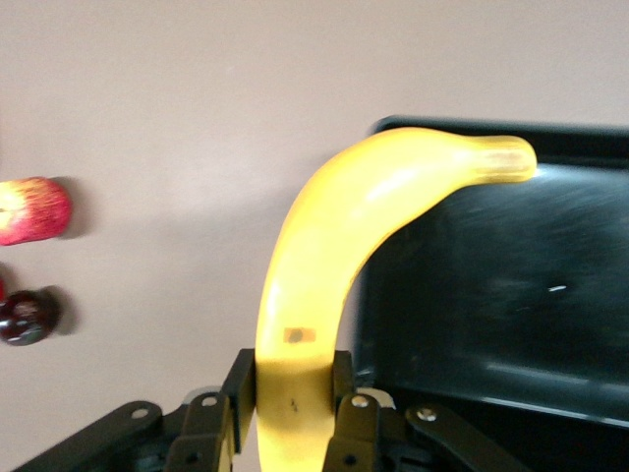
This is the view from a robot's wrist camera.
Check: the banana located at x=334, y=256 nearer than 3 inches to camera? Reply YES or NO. NO.
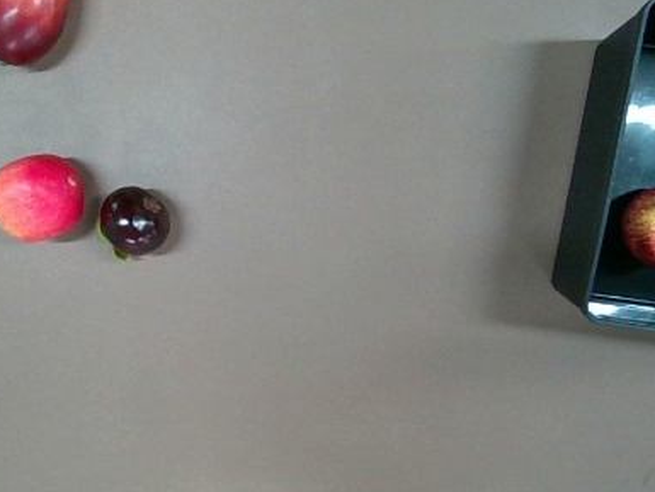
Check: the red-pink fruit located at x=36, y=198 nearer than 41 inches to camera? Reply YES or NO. YES.
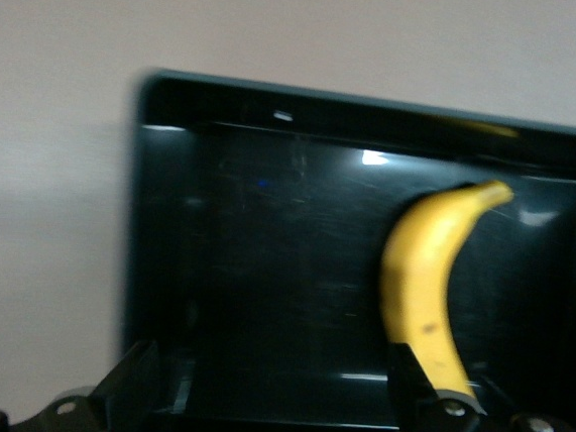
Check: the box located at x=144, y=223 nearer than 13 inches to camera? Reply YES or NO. YES.
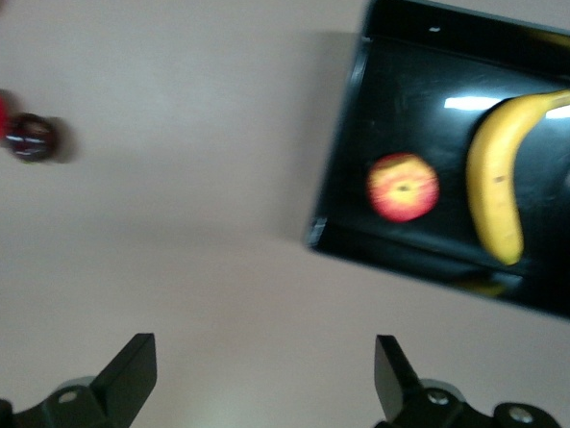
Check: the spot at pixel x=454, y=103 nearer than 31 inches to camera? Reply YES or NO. YES.
